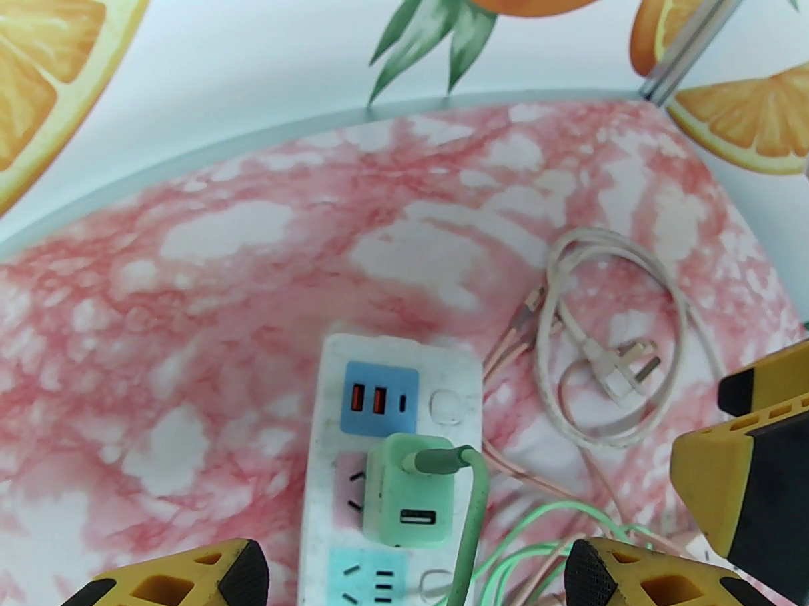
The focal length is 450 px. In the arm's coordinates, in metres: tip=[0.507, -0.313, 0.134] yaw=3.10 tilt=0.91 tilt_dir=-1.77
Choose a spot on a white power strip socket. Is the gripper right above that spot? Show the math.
White power strip socket: pixel (314, 507)
Spot straight below the gripper: (348, 542)
Error right in the picture ~ -0.015 m
Error up in the picture ~ 0.015 m
Picture right, in the arm's axes = (cos(yaw), sin(yaw)) = (cos(3.10), sin(3.10)) = (-0.999, 0.042)
Picture up, in the arm's axes = (-sin(yaw), cos(yaw)) = (-0.042, -0.999)
Move = error right * picture right + error up * picture up = -0.015 * (-0.999, 0.042) + 0.015 * (-0.042, -0.999) = (0.014, -0.016) m
Target = tip + move = (0.507, -0.313) + (0.014, -0.016) = (0.521, -0.329) m
Distance to move = sqrt(0.014**2 + (-0.016)**2) = 0.021 m
Lined up (within 0.02 m)? 0.021 >= 0.02, so no
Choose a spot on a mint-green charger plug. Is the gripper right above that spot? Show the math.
Mint-green charger plug: pixel (411, 493)
Spot straight below the gripper: (348, 542)
Error right in the picture ~ 0.016 m
Error up in the picture ~ 0.019 m
Picture right, in the arm's axes = (cos(yaw), sin(yaw)) = (cos(3.10), sin(3.10)) = (-0.999, 0.042)
Picture up, in the arm's axes = (-sin(yaw), cos(yaw)) = (-0.042, -0.999)
Move = error right * picture right + error up * picture up = 0.016 * (-0.999, 0.042) + 0.019 * (-0.042, -0.999) = (-0.017, -0.018) m
Target = tip + move = (0.507, -0.313) + (-0.017, -0.018) = (0.490, -0.331) m
Distance to move = sqrt((-0.017)**2 + (-0.018)**2) = 0.025 m
Lined up (within 0.02 m)? 0.025 >= 0.02, so no
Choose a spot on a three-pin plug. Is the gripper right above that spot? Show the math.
Three-pin plug: pixel (627, 374)
Spot straight below the gripper: (348, 542)
Error right in the picture ~ 0.161 m
Error up in the picture ~ 0.087 m
Picture right, in the arm's axes = (cos(yaw), sin(yaw)) = (cos(3.10), sin(3.10)) = (-0.999, 0.042)
Picture up, in the arm's axes = (-sin(yaw), cos(yaw)) = (-0.042, -0.999)
Move = error right * picture right + error up * picture up = 0.161 * (-0.999, 0.042) + 0.087 * (-0.042, -0.999) = (-0.164, -0.080) m
Target = tip + move = (0.507, -0.313) + (-0.164, -0.080) = (0.343, -0.393) m
Distance to move = sqrt((-0.164)**2 + (-0.080)**2) = 0.182 m
Lined up (within 0.02 m)? 0.182 >= 0.02, so no
